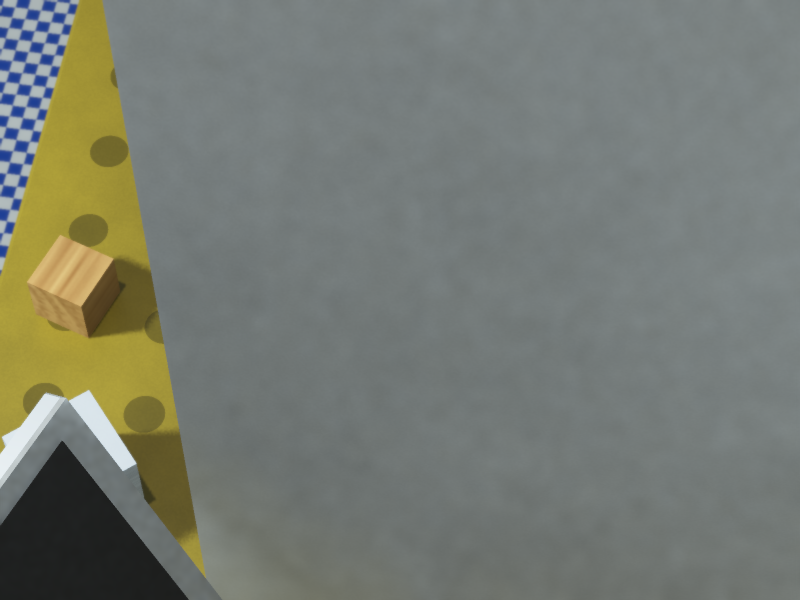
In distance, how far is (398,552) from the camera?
25.38 inches

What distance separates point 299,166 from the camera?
1.531 feet

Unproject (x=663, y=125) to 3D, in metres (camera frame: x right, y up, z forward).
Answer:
(0.056, 0.037, 0.435)

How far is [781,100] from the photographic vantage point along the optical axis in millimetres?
423

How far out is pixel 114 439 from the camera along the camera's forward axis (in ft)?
2.365

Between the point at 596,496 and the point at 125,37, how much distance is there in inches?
8.91

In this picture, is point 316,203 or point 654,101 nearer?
point 654,101

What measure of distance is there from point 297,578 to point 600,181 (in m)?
0.260

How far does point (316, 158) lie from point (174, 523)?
309 mm

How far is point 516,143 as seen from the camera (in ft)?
1.469

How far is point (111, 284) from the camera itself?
2.565 feet

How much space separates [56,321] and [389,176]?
34.6 centimetres

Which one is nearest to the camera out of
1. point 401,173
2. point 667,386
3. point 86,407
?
point 401,173

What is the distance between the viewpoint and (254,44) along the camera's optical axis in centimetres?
43.0

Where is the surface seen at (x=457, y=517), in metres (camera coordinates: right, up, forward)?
(0.017, -0.066, 0.617)

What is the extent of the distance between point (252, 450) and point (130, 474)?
0.445 feet

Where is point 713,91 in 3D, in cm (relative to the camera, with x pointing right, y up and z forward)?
(6.5, 4.3, 42.3)

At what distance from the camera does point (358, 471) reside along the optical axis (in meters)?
0.599

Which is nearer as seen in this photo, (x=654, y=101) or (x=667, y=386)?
(x=654, y=101)

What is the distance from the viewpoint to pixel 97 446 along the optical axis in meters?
0.574

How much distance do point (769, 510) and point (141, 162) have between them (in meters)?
0.221

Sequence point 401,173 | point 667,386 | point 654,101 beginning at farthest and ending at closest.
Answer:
point 667,386, point 401,173, point 654,101

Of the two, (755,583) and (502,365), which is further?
(755,583)
